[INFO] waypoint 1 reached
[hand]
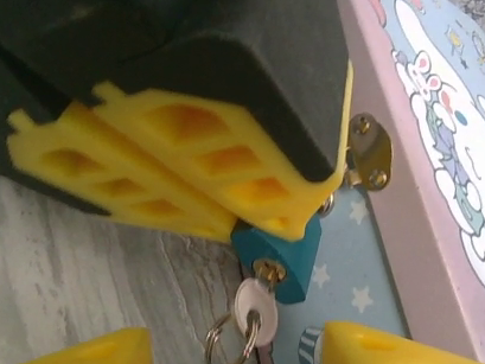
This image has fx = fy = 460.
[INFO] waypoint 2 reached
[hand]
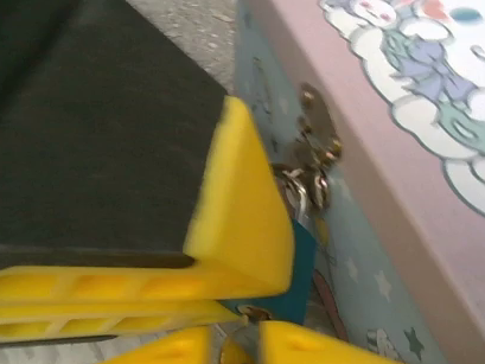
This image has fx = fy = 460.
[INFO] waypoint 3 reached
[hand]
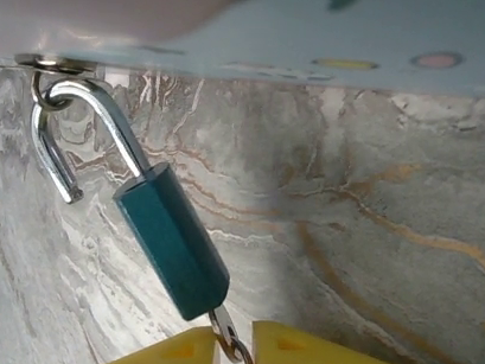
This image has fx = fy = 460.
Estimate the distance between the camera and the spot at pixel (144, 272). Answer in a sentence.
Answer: The spot at pixel (144, 272) has a depth from the camera of 0.153 m.
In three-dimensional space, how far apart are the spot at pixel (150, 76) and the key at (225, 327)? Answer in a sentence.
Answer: A string stretched from the spot at pixel (150, 76) to the key at (225, 327) would measure 0.090 m.
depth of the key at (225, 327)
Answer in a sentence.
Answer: The key at (225, 327) lies at roughly 0.090 m from the camera.
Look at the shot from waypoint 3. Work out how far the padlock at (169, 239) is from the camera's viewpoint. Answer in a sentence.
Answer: Looking through the camera, the padlock at (169, 239) is about 0.083 m away.
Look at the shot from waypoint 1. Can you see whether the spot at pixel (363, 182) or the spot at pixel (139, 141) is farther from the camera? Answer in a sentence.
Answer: Between the spot at pixel (363, 182) and the spot at pixel (139, 141), the one lying at greater depth is the spot at pixel (363, 182).
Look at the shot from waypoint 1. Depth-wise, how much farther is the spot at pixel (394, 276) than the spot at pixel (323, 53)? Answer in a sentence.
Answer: The distance from the camera to the spot at pixel (394, 276) exceeds that to the spot at pixel (323, 53) by 0.044 m.
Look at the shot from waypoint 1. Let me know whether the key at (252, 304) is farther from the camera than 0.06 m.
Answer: yes
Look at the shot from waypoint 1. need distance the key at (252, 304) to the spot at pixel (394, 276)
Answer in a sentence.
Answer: The distance separating the key at (252, 304) and the spot at pixel (394, 276) is roughly 0.038 m.
